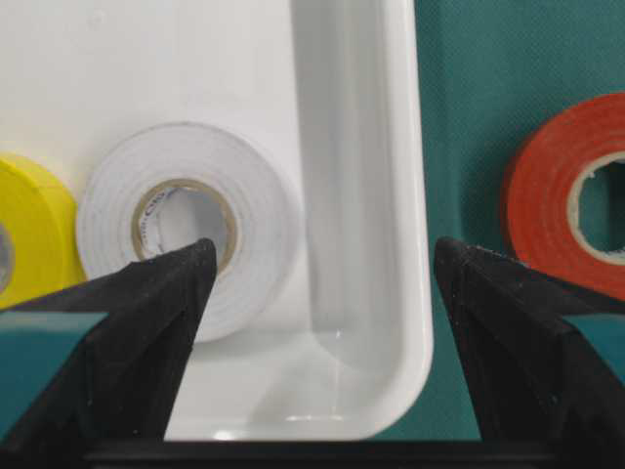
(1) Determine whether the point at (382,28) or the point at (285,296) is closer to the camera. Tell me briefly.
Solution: It's the point at (382,28).
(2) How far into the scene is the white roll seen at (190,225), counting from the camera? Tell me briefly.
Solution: It's roughly 23.1 cm from the lens.
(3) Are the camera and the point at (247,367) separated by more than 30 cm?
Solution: no
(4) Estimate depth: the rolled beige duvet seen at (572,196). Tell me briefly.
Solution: I can't answer that: there isn't a rolled beige duvet in the photo.
